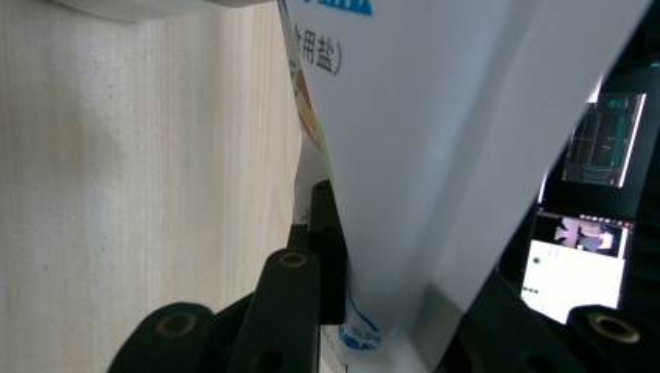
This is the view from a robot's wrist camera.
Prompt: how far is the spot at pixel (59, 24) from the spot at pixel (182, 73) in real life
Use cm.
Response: around 5.7 centimetres

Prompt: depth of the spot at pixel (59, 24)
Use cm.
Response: around 13.3 centimetres

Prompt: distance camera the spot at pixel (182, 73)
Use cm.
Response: around 18.3 centimetres

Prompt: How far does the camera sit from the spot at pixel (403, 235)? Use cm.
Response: around 6.2 centimetres

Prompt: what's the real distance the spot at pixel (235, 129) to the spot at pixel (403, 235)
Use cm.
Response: around 18.3 centimetres

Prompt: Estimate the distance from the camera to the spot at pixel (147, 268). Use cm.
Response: around 18.4 centimetres

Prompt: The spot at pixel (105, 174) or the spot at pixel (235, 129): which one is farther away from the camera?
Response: the spot at pixel (235, 129)

